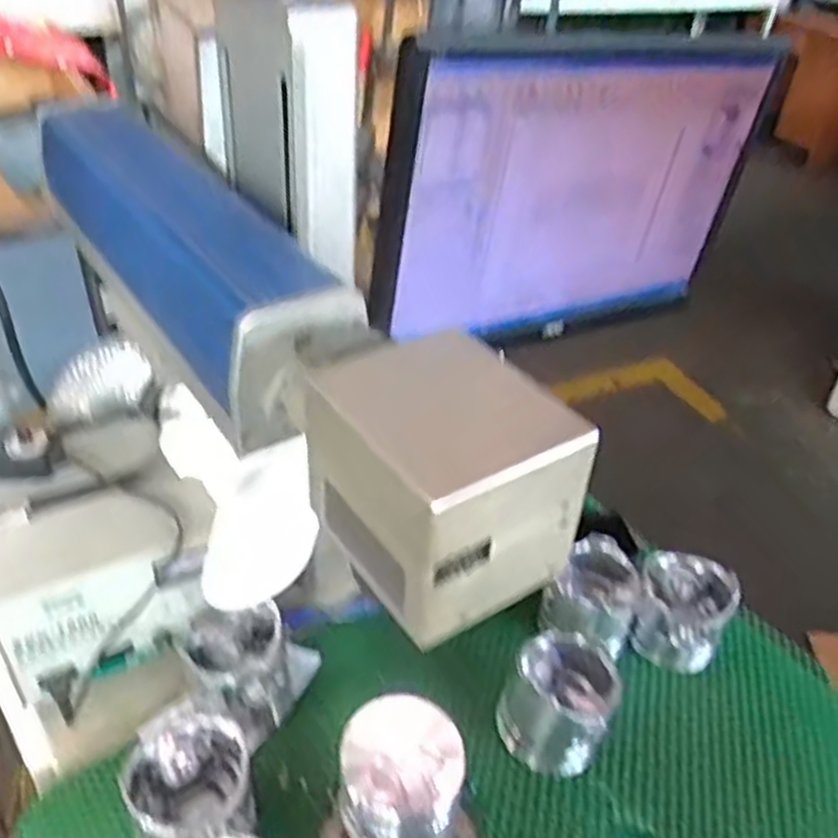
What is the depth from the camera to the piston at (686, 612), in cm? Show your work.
Opposite edges: (685, 553), (685, 674)
Physical size across the line of sight ≈ 12.4 cm
Size in the image = 674 - 553 = 121 px
Focal length ≈ 790 px
Depth = focal length * physical size / size in the image = 790 * 12.4 / 121 = 81.0 cm
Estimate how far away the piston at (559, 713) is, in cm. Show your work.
Opposite edges: (585, 638), (529, 769)
Physical size across the line of sight ≈ 12.6 cm
Size in the image = sqrt((585 - 529)^2 + (769 - 638)^2) = 142 px
Depth = focal length * physical size / size in the image = 790 * 12.6 / 142 = 70.1 cm
